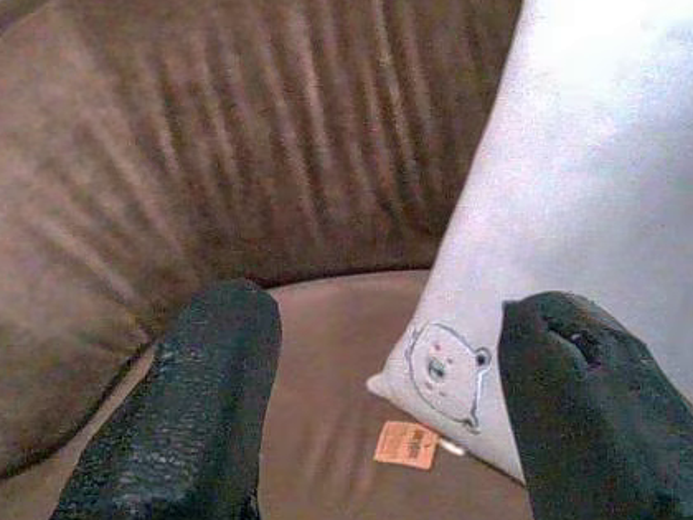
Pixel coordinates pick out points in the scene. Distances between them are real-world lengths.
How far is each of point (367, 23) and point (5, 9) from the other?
0.349 meters

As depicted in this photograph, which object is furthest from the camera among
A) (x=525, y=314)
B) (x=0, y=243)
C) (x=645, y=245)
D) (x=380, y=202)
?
(x=380, y=202)

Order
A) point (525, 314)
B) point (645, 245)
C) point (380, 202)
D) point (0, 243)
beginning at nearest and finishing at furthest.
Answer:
point (525, 314)
point (645, 245)
point (0, 243)
point (380, 202)

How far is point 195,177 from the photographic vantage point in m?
0.684

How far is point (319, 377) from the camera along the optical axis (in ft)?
2.132

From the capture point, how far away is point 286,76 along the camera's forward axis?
66.2cm

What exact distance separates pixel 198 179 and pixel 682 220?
44.8 centimetres

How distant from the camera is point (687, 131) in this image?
43.3 centimetres

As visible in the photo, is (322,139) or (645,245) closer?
(645,245)

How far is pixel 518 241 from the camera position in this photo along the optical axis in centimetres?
49.1

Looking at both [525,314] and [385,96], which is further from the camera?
[385,96]

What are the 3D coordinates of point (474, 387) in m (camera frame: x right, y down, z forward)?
(0.097, 0.097, 0.512)

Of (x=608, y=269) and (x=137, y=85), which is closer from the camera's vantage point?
(x=608, y=269)

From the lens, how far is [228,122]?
2.200ft

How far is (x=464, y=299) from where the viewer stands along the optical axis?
1.709 ft

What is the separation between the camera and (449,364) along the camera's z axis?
0.528 m

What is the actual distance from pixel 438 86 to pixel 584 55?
0.192 m

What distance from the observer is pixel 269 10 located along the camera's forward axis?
0.649 metres

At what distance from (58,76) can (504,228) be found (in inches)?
17.02

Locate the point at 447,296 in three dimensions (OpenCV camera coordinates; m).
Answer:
(0.081, 0.029, 0.535)

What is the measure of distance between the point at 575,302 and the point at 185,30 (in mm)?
626

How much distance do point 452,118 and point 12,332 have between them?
459 mm

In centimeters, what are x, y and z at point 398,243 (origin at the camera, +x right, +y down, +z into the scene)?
(5.8, -1.8, 74.2)
